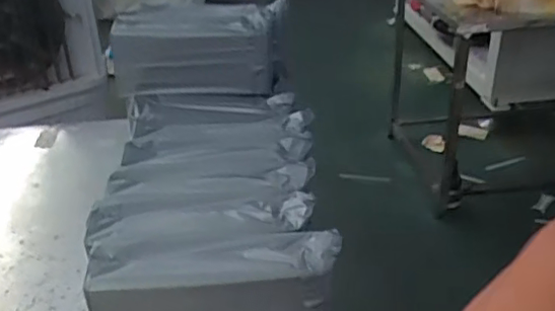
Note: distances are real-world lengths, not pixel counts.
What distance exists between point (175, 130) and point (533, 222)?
1.98 meters

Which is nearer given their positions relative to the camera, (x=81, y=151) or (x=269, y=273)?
(x=269, y=273)

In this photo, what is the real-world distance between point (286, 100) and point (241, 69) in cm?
12.3

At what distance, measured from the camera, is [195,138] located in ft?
3.38

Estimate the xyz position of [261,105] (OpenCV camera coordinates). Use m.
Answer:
(-0.032, -0.098, 1.147)

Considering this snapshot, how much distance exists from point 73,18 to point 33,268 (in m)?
1.62

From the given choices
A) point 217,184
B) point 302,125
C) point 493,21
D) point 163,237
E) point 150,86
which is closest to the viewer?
point 163,237

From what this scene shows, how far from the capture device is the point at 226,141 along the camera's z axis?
1.02m

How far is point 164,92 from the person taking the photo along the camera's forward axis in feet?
3.83

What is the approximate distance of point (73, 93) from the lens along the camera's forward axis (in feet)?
7.82

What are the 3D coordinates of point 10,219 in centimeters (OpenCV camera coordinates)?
(-48.5, 11.6, 106.3)

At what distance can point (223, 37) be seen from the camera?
1173 mm

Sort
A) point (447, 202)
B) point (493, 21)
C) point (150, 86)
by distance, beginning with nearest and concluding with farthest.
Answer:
point (150, 86), point (493, 21), point (447, 202)

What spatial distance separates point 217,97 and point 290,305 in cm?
55.8

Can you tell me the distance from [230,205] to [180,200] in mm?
81

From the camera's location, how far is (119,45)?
1.17m

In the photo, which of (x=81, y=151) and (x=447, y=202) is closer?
(x=81, y=151)

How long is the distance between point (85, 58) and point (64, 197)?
4.662 feet

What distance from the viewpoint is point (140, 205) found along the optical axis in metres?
0.85

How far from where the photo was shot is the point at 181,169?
937 mm

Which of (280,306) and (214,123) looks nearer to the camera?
(280,306)

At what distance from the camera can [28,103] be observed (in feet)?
7.60

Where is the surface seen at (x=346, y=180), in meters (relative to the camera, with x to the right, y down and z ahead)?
(0.313, 0.115, 2.654)
